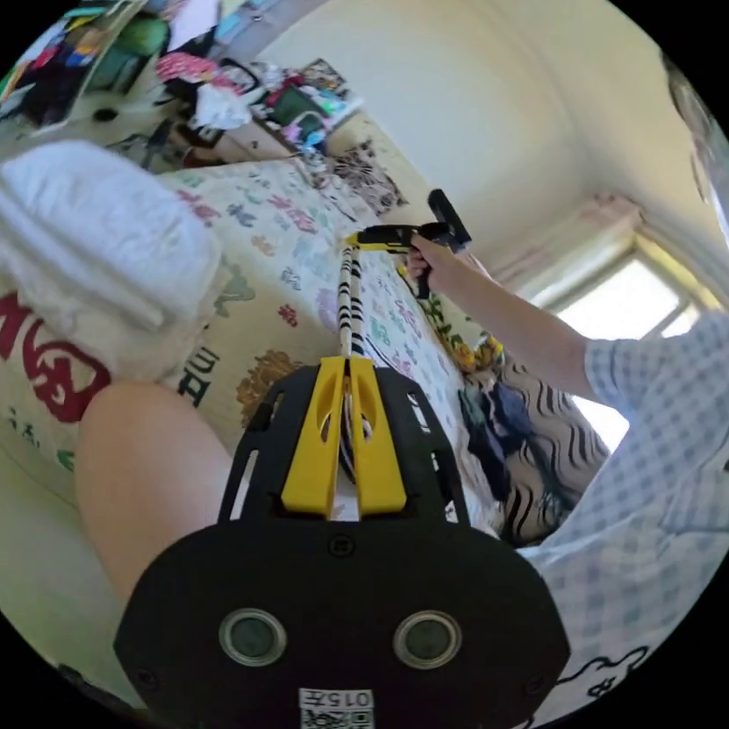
Compare the depth of point 239,336 and point 502,223; which is closer to the camera?
point 239,336
Please give distance of point 250,353 from point 557,284. (in meters) Digits only.
2.38
Say the depth of point 282,273. (in meters) Digits only.
0.50
Which object has the greater depth, point 385,137 or point 557,284?
point 557,284
I'd like the distance from the camera to point 250,353. (in meters) Digits only.
0.34
Quick one: depth of point 461,145 in meters? Digits only.
1.48
